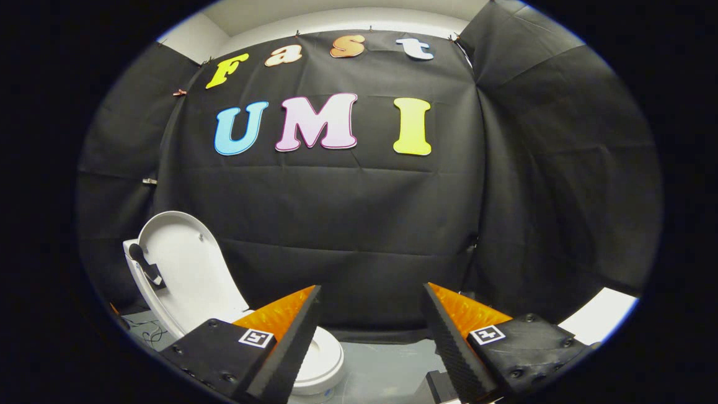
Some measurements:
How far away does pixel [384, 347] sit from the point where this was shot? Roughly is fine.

The camera is 74cm from pixel [384, 347].

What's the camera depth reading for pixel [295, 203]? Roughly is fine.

About 85cm from the camera.

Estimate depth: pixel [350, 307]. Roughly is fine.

Approximately 81cm.

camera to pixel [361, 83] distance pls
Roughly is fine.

91cm.

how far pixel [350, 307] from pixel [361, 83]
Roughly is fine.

It's about 127cm.

